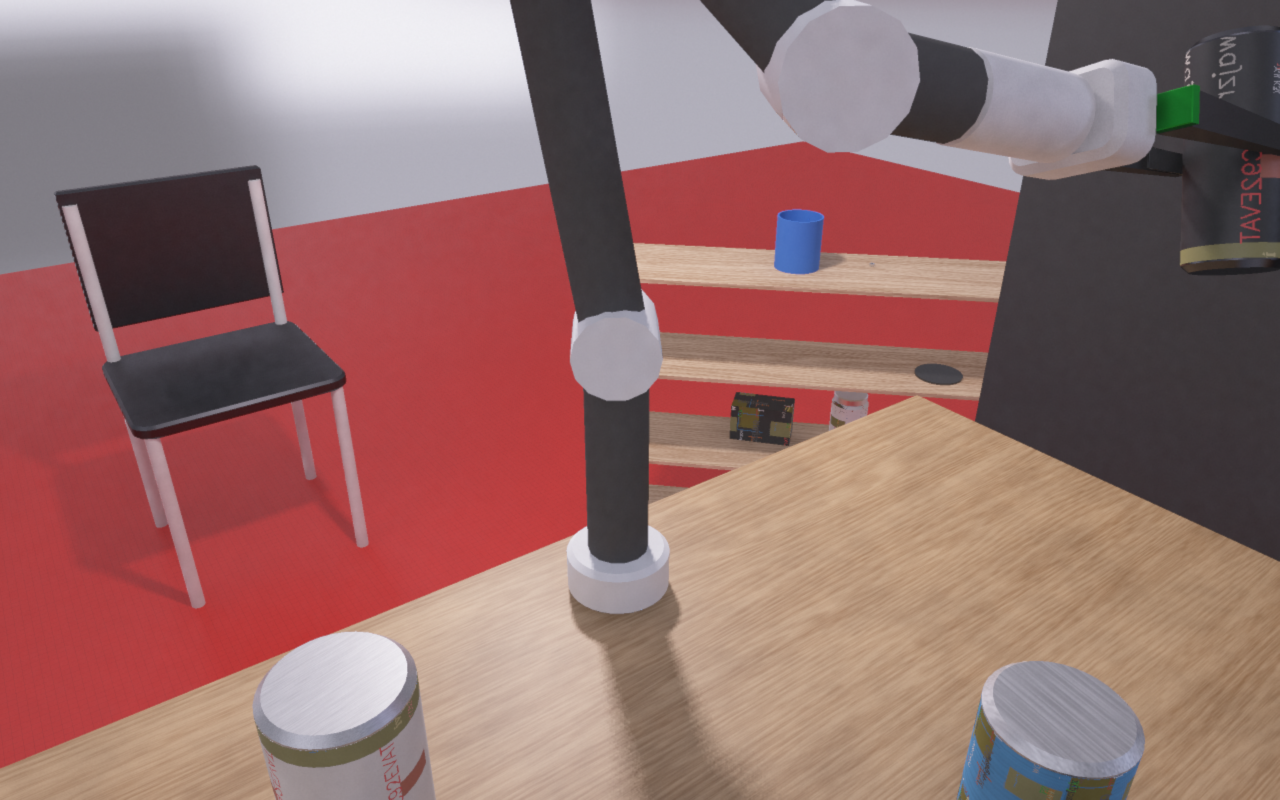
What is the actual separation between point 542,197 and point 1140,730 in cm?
496.2

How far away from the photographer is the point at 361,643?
447 millimetres

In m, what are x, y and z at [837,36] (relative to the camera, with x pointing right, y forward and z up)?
(0.076, 0.347, 0.139)

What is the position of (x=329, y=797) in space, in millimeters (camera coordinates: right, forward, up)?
(-140, 408, -179)

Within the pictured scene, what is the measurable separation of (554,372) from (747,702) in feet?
8.46

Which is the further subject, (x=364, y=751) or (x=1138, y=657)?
(x=1138, y=657)

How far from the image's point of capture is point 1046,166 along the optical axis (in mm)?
462

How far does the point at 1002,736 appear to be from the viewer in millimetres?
386

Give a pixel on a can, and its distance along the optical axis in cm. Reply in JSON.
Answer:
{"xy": [1231, 177], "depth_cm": 50.9}

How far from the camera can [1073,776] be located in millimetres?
369

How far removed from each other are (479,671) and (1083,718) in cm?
35.3

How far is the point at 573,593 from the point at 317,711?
0.25 meters

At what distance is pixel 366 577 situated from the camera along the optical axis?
2.12 metres

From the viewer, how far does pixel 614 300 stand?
53.7cm

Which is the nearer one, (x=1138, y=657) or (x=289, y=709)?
(x=289, y=709)

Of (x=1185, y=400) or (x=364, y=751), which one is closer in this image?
(x=364, y=751)

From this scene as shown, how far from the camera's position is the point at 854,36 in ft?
1.14

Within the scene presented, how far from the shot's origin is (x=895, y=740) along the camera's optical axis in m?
0.53
